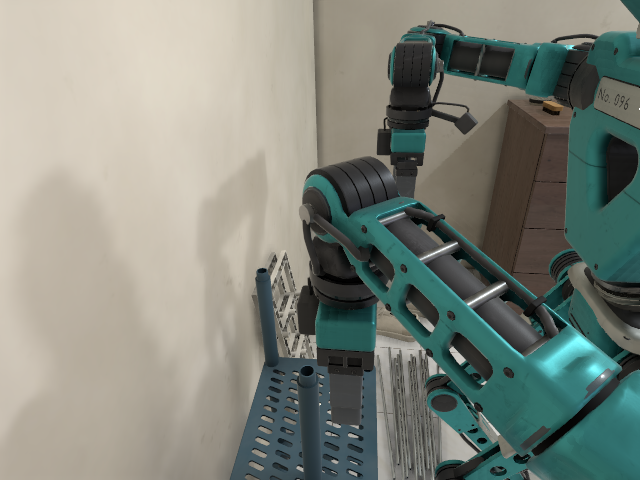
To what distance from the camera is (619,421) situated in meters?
0.18

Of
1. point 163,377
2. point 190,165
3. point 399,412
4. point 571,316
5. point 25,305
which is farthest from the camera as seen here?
point 399,412

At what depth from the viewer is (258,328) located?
100.2cm

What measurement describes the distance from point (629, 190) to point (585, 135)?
144 mm

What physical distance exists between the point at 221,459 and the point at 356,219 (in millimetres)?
693

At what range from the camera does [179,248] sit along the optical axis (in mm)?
573

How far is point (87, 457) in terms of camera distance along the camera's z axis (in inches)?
15.75

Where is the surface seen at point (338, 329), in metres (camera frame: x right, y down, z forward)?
(0.015, 0.072, 0.330)

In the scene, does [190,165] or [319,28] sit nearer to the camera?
[190,165]

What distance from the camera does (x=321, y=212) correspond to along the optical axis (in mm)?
299

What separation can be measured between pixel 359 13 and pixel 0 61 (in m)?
1.54

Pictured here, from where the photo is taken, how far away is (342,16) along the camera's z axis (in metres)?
1.60

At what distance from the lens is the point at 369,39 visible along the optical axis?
1622 millimetres

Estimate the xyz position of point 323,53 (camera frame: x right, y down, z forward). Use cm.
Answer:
(1.4, -75.8, 166.9)

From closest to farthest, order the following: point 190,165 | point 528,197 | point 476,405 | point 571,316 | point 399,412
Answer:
point 476,405 < point 190,165 < point 571,316 < point 399,412 < point 528,197

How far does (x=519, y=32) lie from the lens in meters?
1.54

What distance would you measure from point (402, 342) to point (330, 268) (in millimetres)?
1386

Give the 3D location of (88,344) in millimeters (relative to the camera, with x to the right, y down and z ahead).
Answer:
(-223, 100, 395)

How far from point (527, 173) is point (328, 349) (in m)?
1.35

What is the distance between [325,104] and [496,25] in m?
0.71

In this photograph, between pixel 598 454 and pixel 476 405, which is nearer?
pixel 598 454

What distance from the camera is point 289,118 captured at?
49.34 inches

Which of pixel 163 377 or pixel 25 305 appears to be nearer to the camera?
pixel 25 305
